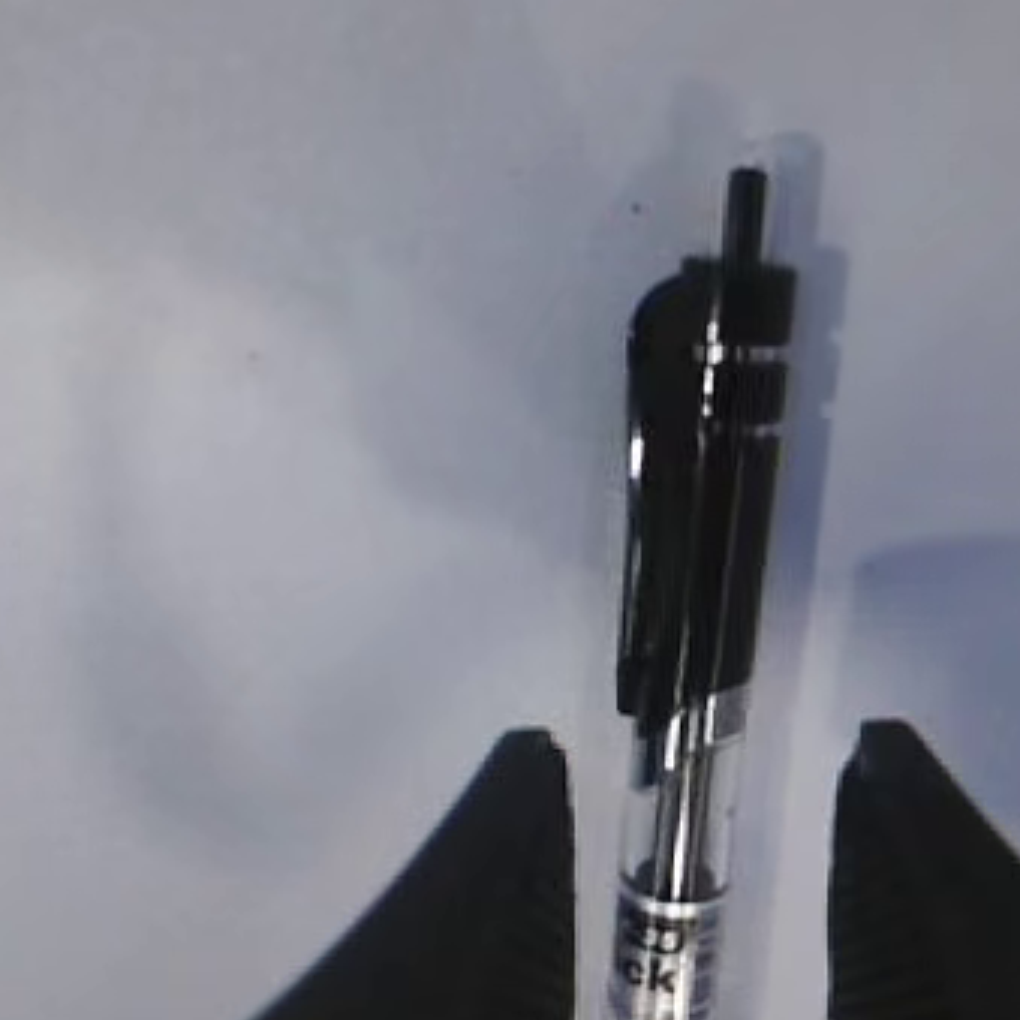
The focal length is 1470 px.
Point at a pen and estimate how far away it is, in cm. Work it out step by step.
Location: (699, 696)
Opposite edges: (619, 698), (748, 708)
Size in the image = sqrt((748 - 619)^2 + (708 - 698)^2) = 129 px
Physical size: about 1.3 cm
Depth = focal length * physical size / size in the image = 1470 * 1.3 / 129 = 14.8 cm
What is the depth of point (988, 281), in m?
0.145
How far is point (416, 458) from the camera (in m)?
0.157
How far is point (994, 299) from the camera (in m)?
0.146
